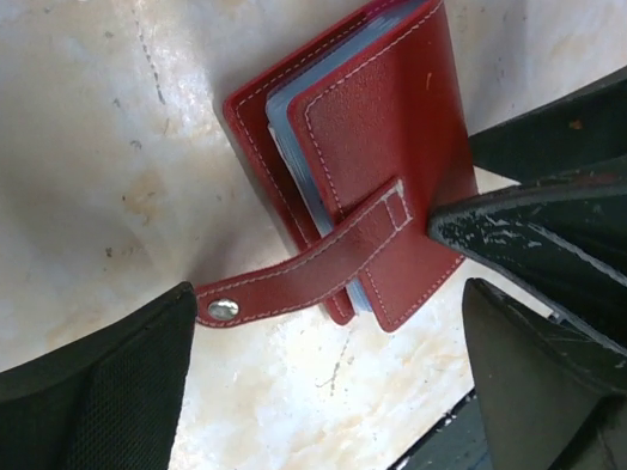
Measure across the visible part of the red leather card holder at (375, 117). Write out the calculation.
Actual size ≈ 11.0 cm
Edge pixels: (335, 321), (341, 21)
Size in pixels = √((341 - 335)² + (321 - 21)²) = 300 px
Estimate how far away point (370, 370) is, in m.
0.24
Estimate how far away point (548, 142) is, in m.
0.20
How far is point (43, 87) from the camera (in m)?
0.12
